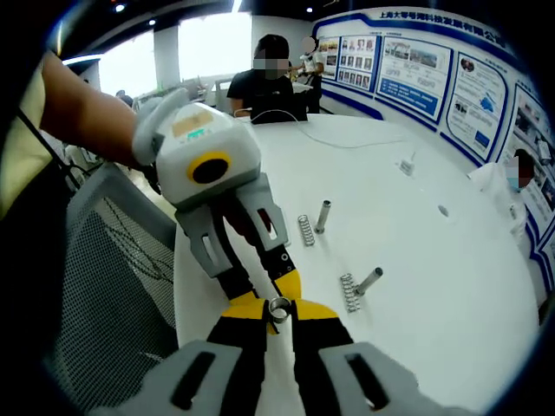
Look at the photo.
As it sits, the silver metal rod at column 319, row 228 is 5.8 centimeters tall.
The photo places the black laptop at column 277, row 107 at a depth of 60.1 centimeters.
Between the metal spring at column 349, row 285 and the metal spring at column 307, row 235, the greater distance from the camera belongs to the metal spring at column 307, row 235.
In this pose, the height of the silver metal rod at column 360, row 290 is 5.8 centimeters.
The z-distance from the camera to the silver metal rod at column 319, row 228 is 27.6 centimeters.
